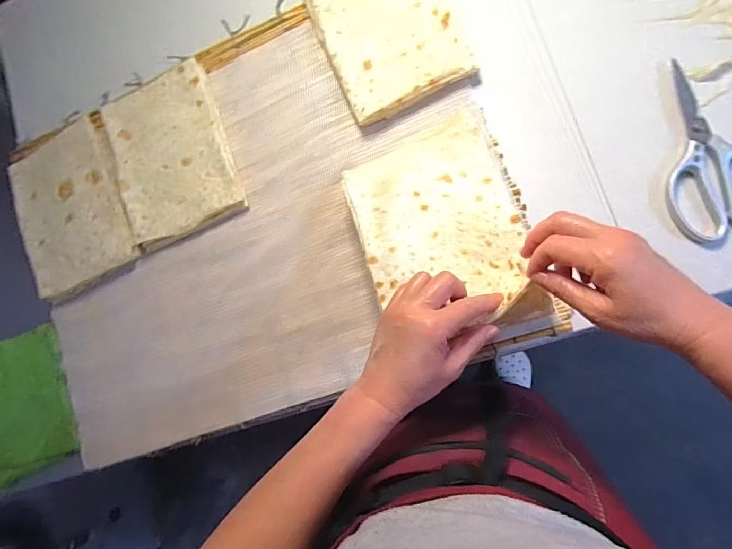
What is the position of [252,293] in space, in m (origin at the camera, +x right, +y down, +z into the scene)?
(-0.155, 0.026, 0.572)

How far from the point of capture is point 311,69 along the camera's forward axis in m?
0.572

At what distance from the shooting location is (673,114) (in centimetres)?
46.4

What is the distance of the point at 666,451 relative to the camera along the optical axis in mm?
1207

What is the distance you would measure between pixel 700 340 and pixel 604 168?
26.2 cm

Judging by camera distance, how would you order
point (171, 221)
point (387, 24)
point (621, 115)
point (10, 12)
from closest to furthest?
point (621, 115)
point (387, 24)
point (171, 221)
point (10, 12)

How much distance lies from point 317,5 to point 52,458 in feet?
2.550

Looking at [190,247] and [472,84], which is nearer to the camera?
[472,84]

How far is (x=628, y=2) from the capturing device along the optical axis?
1.592ft

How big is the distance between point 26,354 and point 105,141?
359 mm

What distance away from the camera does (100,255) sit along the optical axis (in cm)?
61.6

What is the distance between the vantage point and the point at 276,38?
59.6 centimetres

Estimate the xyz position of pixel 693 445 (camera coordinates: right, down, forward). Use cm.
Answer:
(93.7, 48.9, 116.3)

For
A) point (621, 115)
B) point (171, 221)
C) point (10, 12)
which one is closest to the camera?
point (621, 115)

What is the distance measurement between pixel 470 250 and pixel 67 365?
0.619 meters

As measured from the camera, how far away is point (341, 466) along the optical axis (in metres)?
0.337

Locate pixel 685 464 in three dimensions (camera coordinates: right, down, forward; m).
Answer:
(0.926, 0.551, 1.178)

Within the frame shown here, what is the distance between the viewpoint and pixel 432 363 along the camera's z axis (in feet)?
1.144

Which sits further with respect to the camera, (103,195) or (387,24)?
(103,195)

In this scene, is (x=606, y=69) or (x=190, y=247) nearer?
(x=606, y=69)

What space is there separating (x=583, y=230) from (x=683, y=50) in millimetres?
318

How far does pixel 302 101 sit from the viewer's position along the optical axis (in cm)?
57.0

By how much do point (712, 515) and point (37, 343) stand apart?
1.648m
